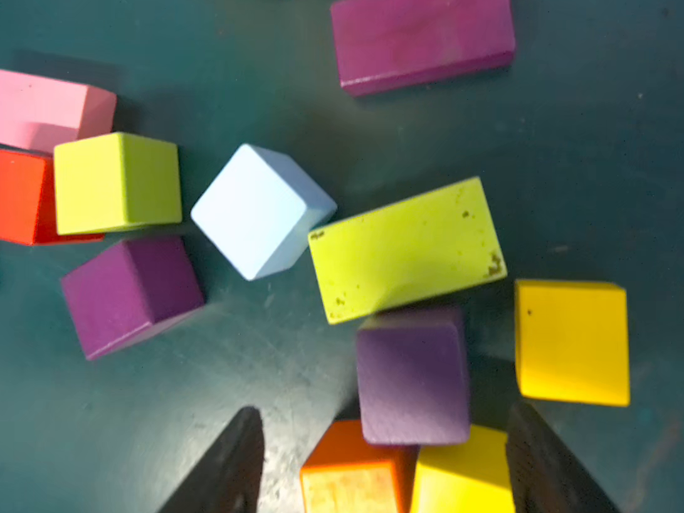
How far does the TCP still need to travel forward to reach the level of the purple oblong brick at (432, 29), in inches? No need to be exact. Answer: 3 in
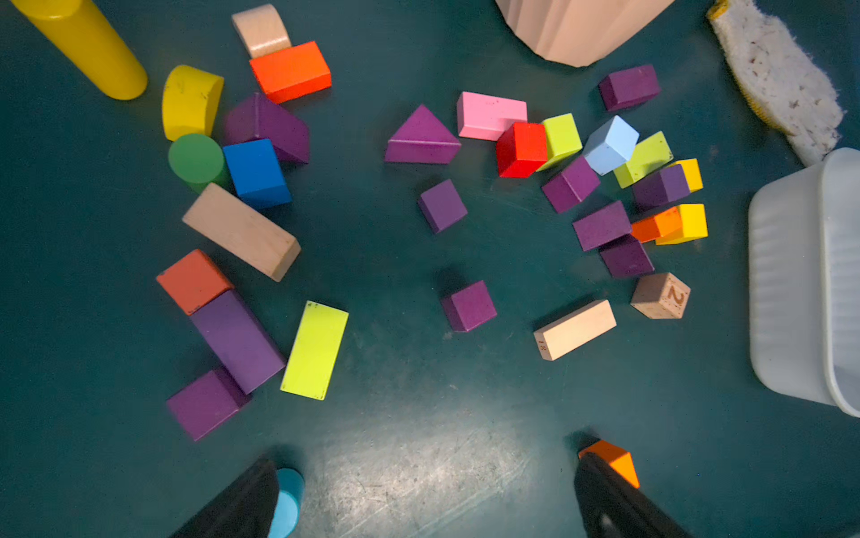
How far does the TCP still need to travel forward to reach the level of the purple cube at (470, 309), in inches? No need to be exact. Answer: 5 in
